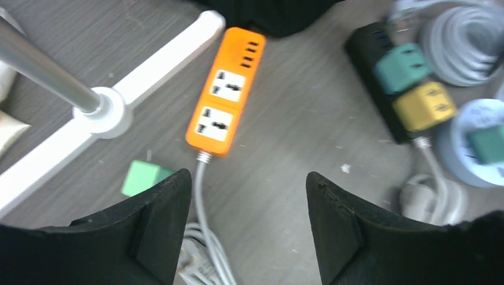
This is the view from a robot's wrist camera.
Left or right in the image: which way should the green plug at (142, 177) be moved to line up with the gripper?
right
Considering only the vertical axis of the image, is the orange power strip at (226, 89) down or up from the green plug at (142, 177)?
up
Say right or left: where are the gripper jaws relative to the orange power strip at (226, 89) in the photo?
right
